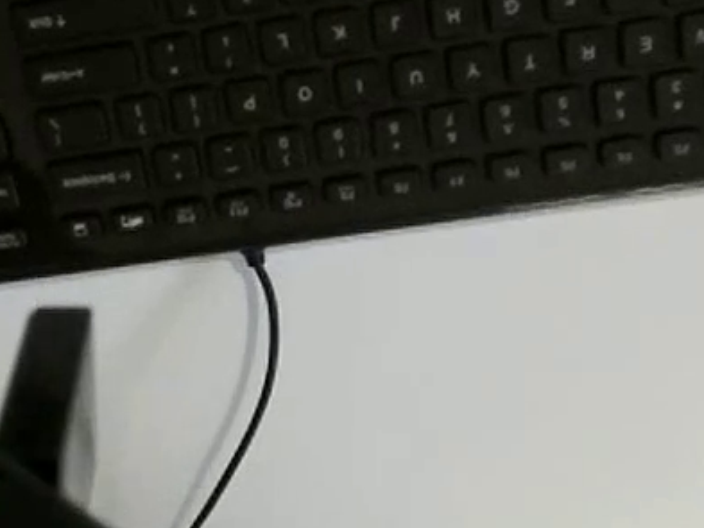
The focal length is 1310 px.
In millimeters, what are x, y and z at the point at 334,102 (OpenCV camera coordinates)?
(-7, -55, 449)

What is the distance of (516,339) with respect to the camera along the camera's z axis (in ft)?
1.684

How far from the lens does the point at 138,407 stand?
20.31 inches

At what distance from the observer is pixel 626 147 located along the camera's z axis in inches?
17.99

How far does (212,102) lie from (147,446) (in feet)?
0.513

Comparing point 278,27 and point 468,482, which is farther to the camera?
point 468,482

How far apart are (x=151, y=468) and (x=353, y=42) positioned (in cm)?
19.9

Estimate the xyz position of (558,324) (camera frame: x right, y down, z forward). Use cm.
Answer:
(7.6, 2.3, 51.1)

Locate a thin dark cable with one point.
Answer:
(273, 362)

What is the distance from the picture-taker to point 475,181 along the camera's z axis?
461mm

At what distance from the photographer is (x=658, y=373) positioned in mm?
524

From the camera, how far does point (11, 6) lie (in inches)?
16.87

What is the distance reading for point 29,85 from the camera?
43.6 cm

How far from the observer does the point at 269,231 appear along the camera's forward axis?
1.528ft

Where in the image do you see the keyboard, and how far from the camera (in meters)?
[253,36], 0.439 meters

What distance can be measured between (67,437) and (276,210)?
334mm

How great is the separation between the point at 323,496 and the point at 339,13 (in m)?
0.207
